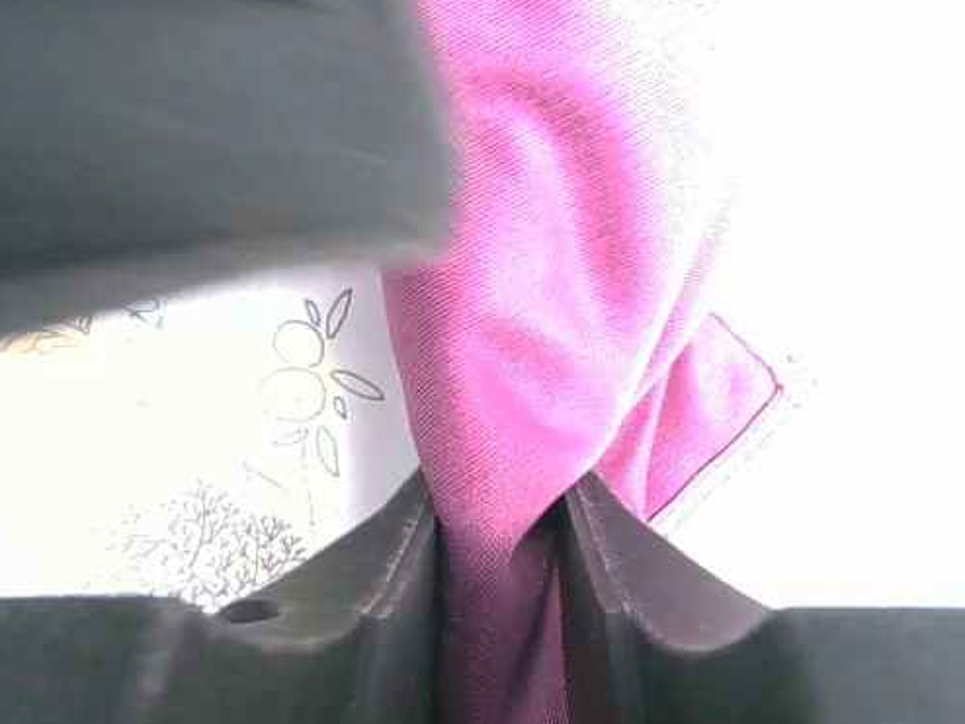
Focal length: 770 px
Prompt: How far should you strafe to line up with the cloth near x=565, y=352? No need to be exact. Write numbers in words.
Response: right one centimetre

